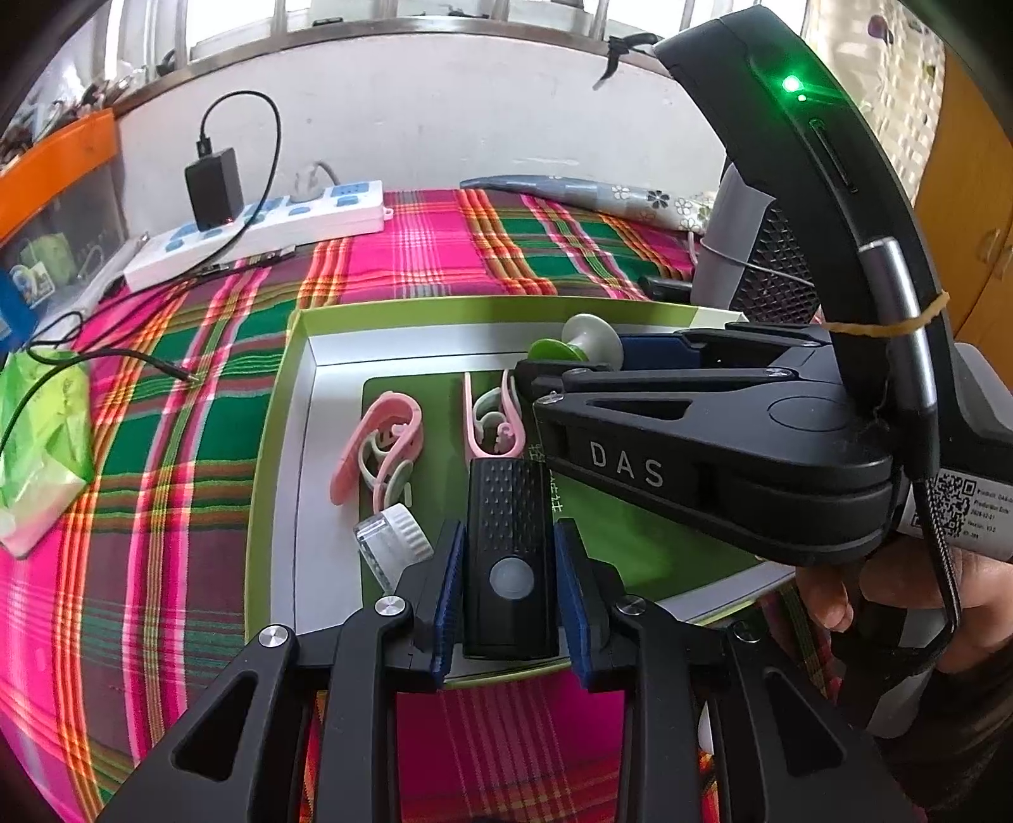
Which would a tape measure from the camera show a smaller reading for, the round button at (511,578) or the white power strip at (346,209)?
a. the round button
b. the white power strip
a
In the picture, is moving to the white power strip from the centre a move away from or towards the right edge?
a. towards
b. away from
b
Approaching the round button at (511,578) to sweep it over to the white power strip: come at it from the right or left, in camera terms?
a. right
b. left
a
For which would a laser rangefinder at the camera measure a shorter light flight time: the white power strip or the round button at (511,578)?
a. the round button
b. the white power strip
a
